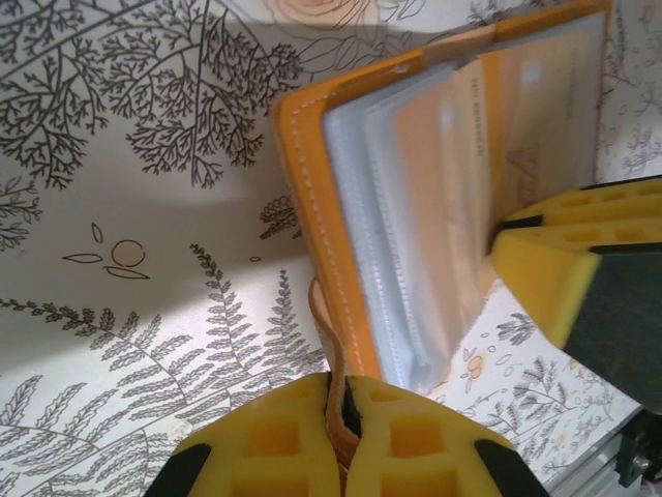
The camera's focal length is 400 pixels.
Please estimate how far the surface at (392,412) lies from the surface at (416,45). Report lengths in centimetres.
approx. 10.9 centimetres
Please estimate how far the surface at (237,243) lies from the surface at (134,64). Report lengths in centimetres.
approx. 5.0 centimetres
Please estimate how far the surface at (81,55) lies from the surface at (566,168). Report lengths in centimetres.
approx. 17.2 centimetres
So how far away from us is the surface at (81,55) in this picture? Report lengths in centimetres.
approx. 8.4 centimetres
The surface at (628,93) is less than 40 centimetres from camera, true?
yes
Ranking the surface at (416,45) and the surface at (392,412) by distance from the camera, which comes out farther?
the surface at (416,45)
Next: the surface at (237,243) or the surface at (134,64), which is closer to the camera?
the surface at (134,64)
